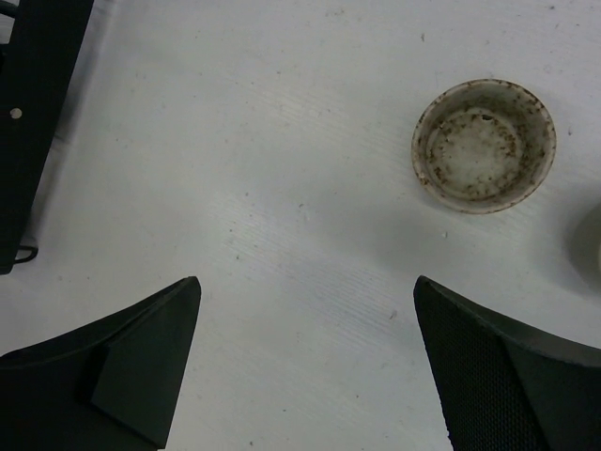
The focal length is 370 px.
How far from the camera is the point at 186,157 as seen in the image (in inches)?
11.53

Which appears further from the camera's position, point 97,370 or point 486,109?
point 486,109

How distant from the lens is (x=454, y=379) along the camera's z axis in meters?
0.11

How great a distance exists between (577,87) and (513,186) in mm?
70

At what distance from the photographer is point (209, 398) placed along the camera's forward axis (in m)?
0.31

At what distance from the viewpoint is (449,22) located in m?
0.23

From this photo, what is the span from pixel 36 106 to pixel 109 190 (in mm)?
79

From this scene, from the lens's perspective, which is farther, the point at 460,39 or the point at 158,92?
the point at 158,92

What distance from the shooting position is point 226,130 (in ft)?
0.92

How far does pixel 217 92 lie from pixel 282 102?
0.176ft

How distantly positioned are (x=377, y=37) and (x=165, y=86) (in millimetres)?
167

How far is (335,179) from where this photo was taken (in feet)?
0.85

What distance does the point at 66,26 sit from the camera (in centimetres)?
27.0

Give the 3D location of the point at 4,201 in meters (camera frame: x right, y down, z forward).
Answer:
(-0.242, -0.024, 0.291)

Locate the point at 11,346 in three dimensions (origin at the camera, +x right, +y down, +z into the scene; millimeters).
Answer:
(-300, 116, 369)

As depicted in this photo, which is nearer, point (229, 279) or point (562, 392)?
point (562, 392)

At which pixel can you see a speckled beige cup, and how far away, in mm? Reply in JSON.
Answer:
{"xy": [484, 144], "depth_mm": 225}

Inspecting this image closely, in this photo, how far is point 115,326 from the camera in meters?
0.09
